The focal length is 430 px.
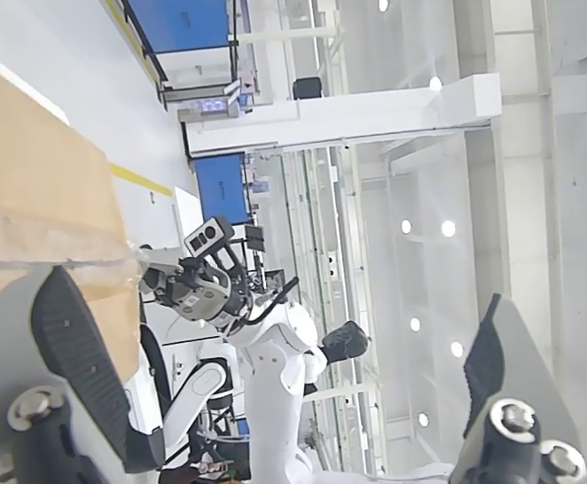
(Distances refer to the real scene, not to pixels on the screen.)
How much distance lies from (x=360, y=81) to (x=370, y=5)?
110.8 cm

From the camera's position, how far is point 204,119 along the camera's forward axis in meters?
6.350

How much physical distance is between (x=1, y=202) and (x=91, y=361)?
0.182m

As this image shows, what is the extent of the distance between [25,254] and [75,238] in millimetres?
71

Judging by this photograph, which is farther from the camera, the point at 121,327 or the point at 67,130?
the point at 121,327

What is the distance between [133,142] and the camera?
12.923ft

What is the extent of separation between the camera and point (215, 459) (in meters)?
2.731

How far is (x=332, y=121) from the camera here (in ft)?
19.988

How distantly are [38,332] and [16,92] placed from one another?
259 millimetres

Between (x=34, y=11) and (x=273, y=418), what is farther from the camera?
(x=34, y=11)

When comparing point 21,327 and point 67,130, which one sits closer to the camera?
point 21,327

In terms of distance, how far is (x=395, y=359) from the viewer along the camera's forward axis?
7.507 meters

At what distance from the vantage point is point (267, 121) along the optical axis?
6262mm

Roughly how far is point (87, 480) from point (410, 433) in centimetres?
834.4

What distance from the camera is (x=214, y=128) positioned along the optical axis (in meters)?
6.333

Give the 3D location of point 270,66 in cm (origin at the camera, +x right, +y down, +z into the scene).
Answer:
(-34.1, -263.2, 654.7)

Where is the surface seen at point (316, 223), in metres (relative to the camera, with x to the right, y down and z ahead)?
(0.400, -0.309, 7.471)

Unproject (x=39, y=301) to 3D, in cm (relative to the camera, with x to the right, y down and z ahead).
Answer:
(-5.5, 1.3, 8.8)

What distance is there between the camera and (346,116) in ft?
19.855

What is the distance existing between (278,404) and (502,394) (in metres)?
0.515

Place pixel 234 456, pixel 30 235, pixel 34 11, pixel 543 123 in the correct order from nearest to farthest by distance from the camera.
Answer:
pixel 30 235, pixel 34 11, pixel 234 456, pixel 543 123

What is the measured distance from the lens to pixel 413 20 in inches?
234.86

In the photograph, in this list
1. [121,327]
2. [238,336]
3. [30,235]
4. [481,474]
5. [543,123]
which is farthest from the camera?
[543,123]
